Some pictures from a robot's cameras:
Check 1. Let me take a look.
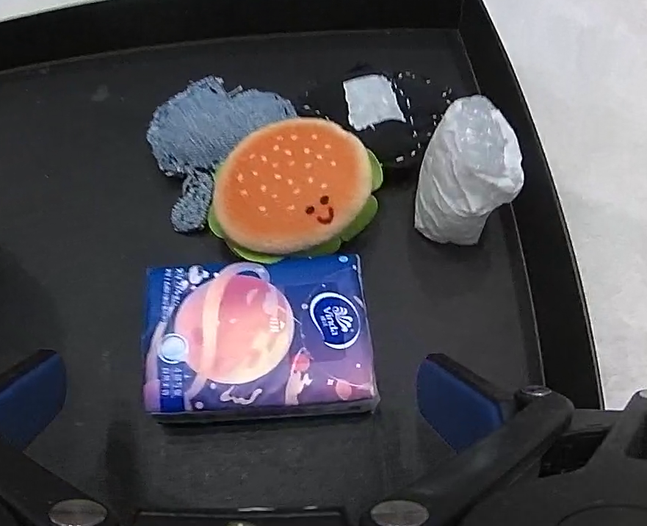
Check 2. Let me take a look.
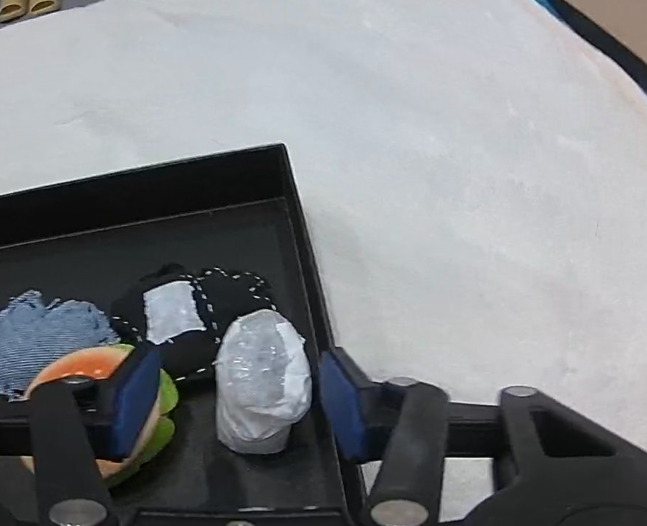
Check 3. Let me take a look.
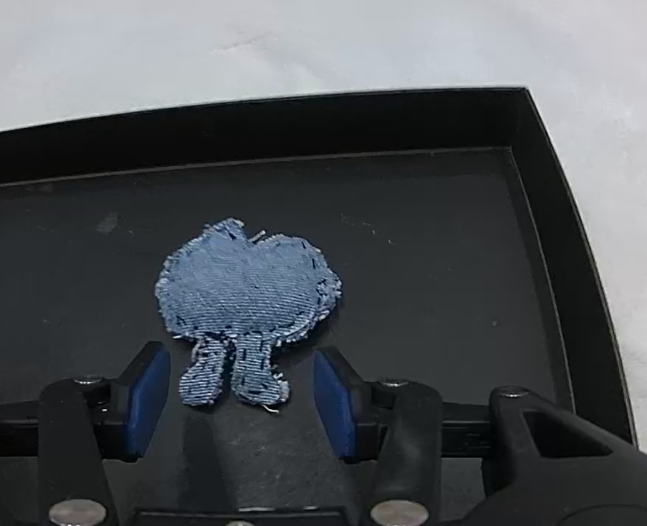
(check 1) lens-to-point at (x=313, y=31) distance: 25.6 centimetres
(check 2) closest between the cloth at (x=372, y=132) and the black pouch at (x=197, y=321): The black pouch
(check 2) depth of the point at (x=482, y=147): 29.4 centimetres
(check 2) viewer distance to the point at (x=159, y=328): 20.4 centimetres
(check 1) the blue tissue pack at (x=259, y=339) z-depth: 13.9 centimetres
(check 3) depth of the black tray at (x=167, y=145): 23.4 centimetres
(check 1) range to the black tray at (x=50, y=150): 22.6 centimetres
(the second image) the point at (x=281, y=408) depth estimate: 16.5 centimetres
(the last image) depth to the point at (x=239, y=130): 23.0 centimetres
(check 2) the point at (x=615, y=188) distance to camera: 26.7 centimetres
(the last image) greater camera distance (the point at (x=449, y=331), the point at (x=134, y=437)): The point at (x=449, y=331)
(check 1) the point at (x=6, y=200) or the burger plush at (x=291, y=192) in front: The burger plush at (x=291, y=192)
